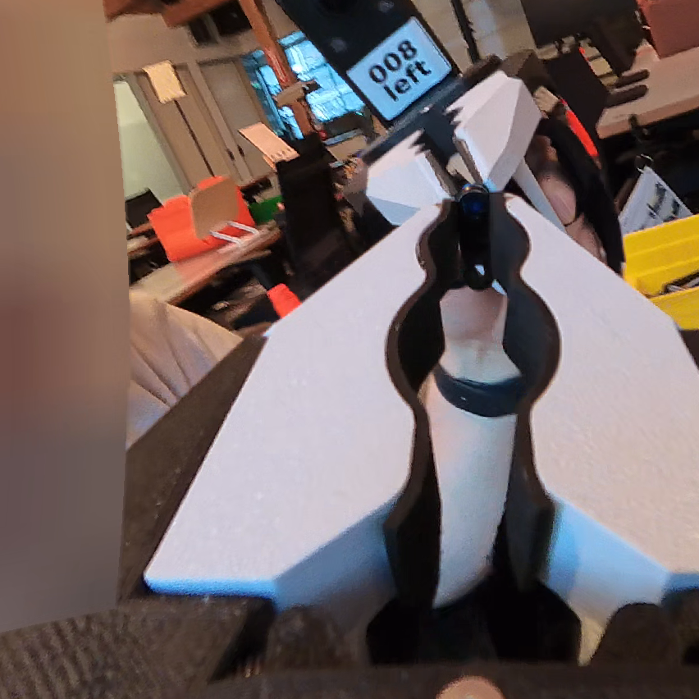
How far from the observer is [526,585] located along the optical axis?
457 millimetres

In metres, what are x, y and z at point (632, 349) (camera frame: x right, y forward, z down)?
(0.039, 0.087, 0.000)

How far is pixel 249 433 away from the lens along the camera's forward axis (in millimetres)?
85

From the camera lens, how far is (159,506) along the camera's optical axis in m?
0.079

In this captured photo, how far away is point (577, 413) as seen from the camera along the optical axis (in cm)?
8.0

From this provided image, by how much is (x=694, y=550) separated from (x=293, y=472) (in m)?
0.044

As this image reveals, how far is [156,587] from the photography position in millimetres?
72

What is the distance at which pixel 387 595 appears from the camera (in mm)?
80

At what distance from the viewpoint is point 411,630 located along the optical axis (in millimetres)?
489

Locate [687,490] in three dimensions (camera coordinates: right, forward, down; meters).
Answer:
(0.037, 0.069, 0.015)

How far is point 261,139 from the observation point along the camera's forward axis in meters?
3.931

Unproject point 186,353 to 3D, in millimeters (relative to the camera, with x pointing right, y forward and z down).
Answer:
(-102, 473, -1)

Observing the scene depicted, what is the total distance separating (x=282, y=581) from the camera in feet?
0.230
